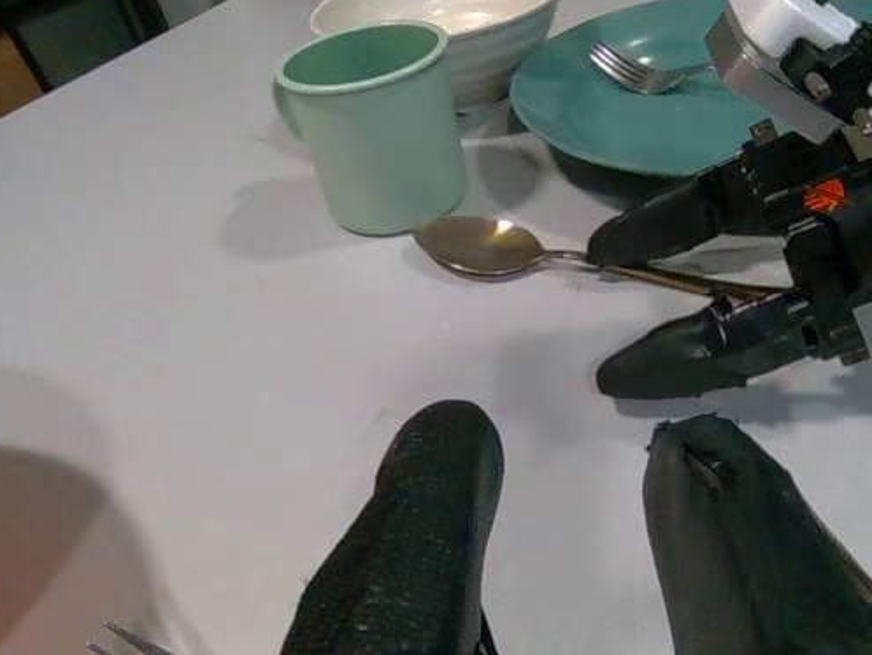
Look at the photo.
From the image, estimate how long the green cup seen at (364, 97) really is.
Around 10.7 cm.
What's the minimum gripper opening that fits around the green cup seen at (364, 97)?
Around 7.5 cm.
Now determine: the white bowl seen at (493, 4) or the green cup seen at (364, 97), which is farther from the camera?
The white bowl.
